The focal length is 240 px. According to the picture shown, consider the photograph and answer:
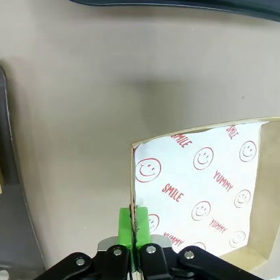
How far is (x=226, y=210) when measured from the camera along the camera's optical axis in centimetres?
19.8

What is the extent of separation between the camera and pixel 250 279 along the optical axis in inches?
2.89

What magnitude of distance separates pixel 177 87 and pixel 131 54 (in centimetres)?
7.8

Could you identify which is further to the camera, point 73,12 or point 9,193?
point 9,193

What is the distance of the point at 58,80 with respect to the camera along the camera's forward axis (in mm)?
318

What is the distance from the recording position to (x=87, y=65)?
31.8 cm

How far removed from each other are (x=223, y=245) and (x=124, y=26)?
292 millimetres

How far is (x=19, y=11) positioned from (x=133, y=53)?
0.591 ft

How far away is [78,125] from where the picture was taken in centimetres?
33.7

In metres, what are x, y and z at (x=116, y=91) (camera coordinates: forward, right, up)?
(0.330, -0.031, 0.067)

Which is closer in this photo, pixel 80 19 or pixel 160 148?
pixel 160 148

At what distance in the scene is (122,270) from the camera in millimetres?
87

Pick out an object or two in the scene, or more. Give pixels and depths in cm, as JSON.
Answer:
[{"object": "box", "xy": [204, 189], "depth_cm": 18.1}]

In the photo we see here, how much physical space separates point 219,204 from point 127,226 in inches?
3.91

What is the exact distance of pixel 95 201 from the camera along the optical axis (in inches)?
14.46

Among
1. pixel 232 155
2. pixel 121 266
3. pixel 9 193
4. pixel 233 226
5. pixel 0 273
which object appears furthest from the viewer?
pixel 0 273

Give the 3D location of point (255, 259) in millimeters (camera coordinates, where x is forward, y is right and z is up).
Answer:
(206, 116, -119)

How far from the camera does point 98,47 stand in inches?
12.33
